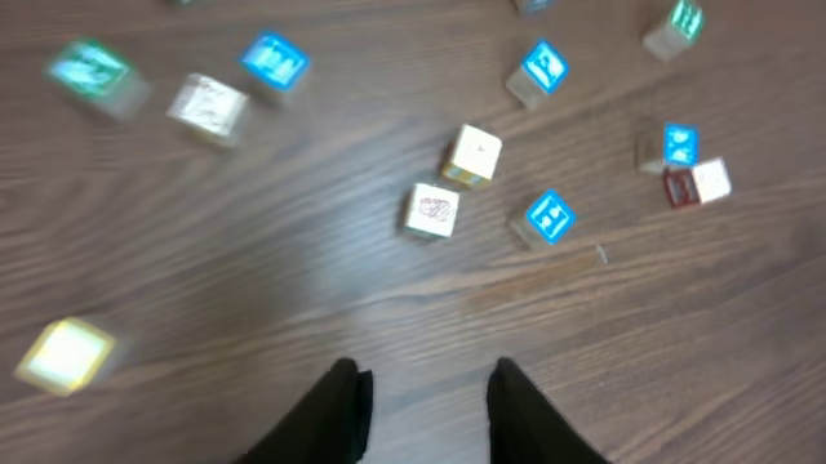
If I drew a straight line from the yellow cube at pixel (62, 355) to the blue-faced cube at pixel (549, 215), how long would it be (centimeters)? Roughly 30.7 centimeters
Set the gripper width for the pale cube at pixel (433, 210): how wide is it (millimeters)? Roughly 37 millimeters
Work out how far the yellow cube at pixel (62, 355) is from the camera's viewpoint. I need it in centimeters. Roughly 22.4 centimeters
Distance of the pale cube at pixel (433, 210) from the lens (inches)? Roughly 11.0 inches
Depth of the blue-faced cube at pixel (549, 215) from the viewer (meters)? Roughly 0.300 meters
